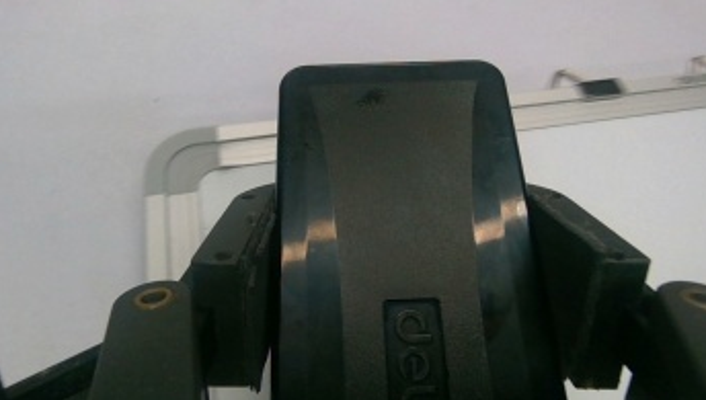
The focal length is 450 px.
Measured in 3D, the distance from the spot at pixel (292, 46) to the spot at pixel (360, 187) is 134 millimetres.
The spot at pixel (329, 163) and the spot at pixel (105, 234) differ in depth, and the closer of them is the spot at pixel (329, 163).
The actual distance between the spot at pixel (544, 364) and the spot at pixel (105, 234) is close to 141 millimetres.
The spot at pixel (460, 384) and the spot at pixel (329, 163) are 48 millimetres apart.
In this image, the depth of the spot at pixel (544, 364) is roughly 76 millimetres.
